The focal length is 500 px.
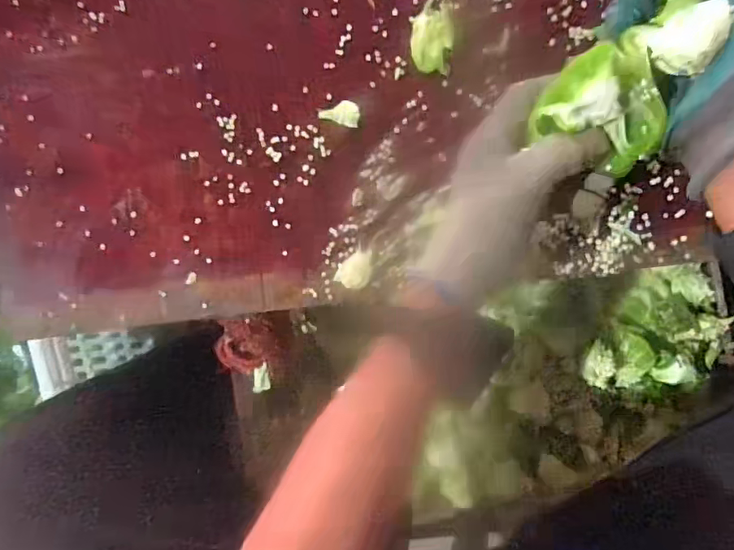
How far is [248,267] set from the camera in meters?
0.44

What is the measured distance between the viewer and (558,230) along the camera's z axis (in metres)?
0.38

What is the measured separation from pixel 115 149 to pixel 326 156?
0.19 metres

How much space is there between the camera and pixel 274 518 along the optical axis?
0.28 meters

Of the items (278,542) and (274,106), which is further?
(274,106)

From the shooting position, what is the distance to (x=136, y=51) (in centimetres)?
48.8

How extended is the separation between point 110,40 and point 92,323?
250 mm

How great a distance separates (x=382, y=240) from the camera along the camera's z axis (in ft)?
1.37

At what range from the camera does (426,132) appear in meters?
0.41

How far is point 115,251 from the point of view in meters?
0.47

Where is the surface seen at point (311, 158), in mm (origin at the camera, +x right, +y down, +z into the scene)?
(-43, -95, 436)

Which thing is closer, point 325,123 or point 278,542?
point 278,542

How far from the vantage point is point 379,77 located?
0.43m

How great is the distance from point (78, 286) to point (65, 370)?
176 millimetres

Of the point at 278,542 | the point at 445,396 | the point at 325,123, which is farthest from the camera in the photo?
the point at 325,123

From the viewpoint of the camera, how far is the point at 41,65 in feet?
1.66

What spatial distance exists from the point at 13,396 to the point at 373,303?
1.963 ft

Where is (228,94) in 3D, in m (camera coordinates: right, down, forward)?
(-0.113, -0.151, 0.460)

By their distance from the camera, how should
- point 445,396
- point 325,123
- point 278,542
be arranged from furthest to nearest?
point 325,123 → point 445,396 → point 278,542

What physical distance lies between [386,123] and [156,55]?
8.53 inches

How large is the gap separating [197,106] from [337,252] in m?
0.18

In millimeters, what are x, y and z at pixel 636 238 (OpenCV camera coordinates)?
(207, -28, 364)

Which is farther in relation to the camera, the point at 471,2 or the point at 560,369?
the point at 560,369
